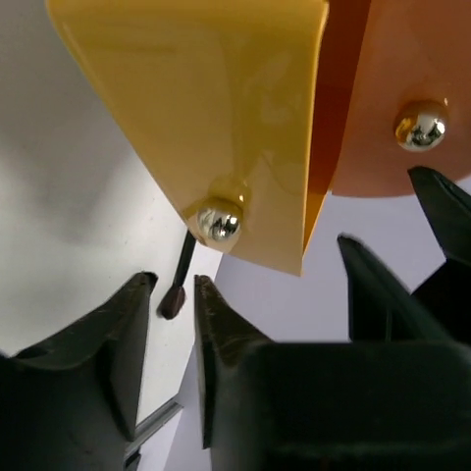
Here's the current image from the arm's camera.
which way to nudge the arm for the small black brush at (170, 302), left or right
left
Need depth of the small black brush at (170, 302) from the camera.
52.7 cm
